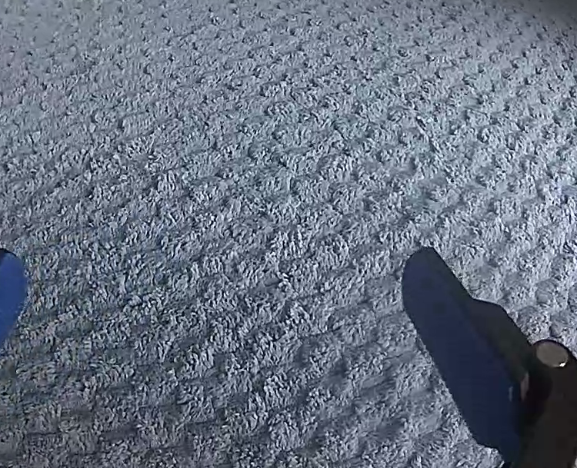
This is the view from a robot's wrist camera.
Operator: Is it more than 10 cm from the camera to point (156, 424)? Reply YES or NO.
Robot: YES
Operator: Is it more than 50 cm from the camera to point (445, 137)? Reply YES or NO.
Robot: NO
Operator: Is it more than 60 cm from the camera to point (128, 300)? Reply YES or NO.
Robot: NO
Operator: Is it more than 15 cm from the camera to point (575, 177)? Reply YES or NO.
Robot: YES
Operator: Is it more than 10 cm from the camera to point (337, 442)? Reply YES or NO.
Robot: YES
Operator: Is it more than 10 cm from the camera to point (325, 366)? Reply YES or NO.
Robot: YES
